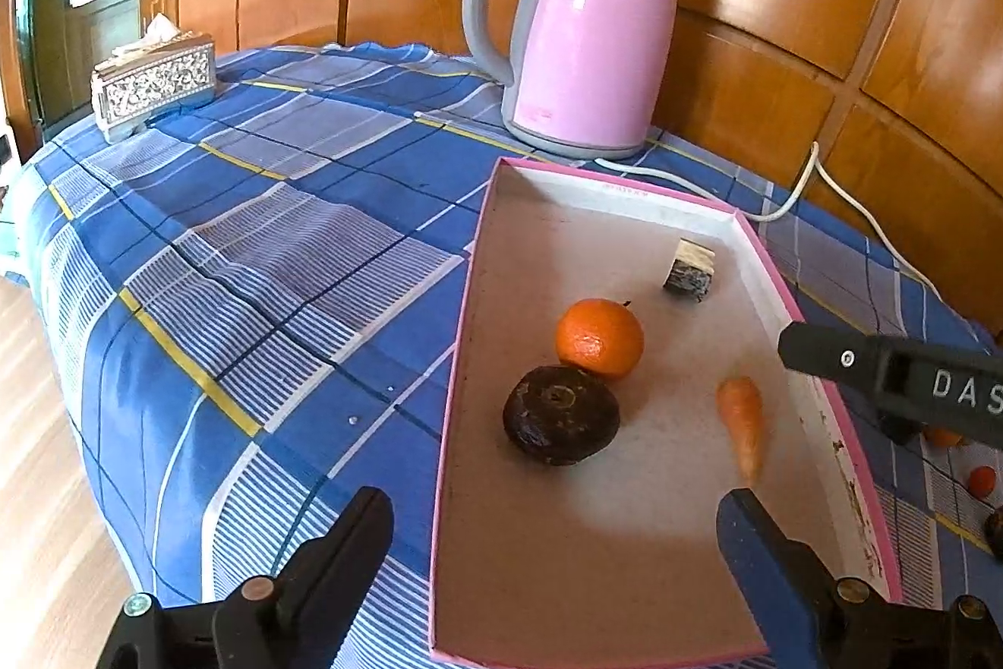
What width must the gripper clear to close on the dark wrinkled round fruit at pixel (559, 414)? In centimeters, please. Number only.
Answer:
4.1
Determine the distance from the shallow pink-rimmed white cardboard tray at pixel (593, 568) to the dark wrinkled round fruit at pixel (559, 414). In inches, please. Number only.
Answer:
2.3
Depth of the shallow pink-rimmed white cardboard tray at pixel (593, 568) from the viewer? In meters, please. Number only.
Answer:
0.158
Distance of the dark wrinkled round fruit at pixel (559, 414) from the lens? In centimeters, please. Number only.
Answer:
17.3
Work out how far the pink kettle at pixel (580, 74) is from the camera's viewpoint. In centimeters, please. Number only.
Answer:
33.4
